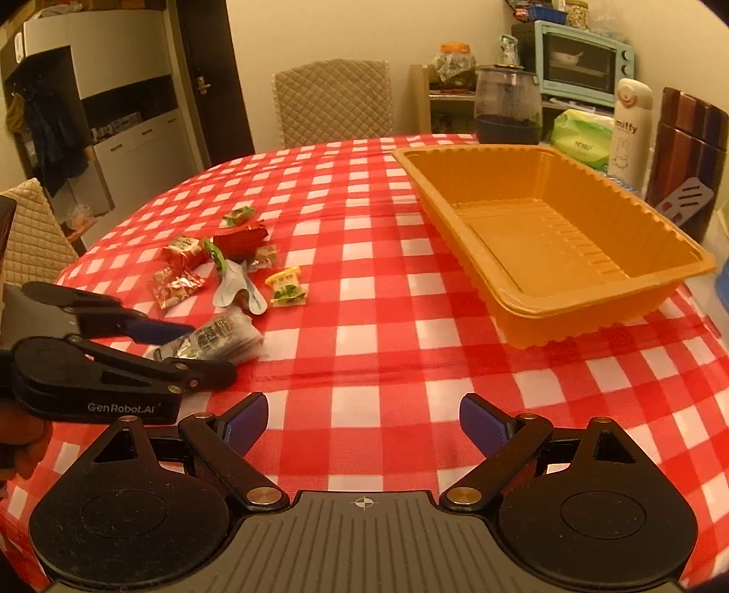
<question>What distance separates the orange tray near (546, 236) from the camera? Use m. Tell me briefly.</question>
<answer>Estimated at 0.306 m.</answer>
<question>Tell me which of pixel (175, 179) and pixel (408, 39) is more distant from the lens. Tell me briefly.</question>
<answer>Probably pixel (175, 179).</answer>
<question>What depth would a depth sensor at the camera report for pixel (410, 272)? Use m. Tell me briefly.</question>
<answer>0.281 m.</answer>
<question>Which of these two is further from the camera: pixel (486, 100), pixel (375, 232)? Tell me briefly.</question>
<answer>Pixel (486, 100) is the more distant one.</answer>
